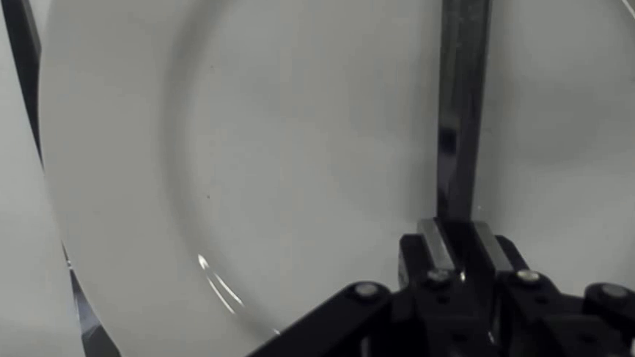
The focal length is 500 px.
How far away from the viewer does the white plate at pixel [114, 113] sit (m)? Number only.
0.188
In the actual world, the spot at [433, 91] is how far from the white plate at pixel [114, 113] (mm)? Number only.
114
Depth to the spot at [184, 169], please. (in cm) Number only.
19.6
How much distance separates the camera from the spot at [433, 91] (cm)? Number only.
16.9
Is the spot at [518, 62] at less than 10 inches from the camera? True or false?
True.
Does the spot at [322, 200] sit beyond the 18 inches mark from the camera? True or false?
False.
